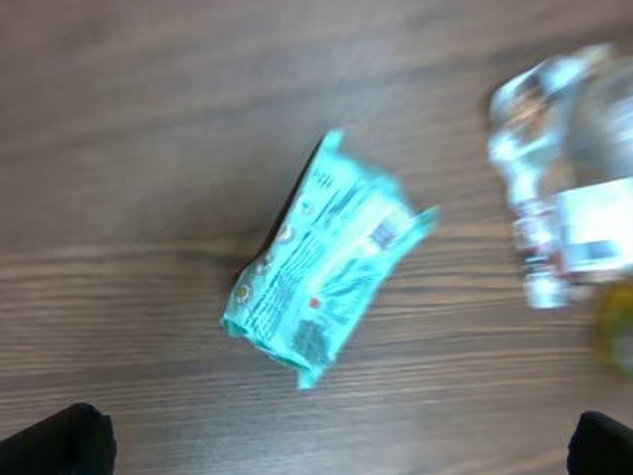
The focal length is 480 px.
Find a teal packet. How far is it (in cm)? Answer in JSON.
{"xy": [323, 271], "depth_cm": 26.3}
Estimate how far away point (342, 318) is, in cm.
27.1
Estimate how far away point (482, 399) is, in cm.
31.8
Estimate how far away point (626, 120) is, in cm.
25.1
